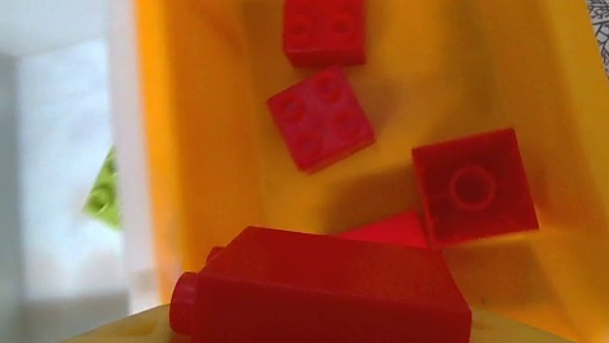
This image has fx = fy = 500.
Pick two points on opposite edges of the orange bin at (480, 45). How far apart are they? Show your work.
True span ≈ 12.0 cm
Opposite edges: (145, 120), (606, 83)
Span in the image = √((606 − 145)² + (120 − 83)²) = 462 px
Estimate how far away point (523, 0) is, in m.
0.138
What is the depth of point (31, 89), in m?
0.244
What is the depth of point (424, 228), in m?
0.162
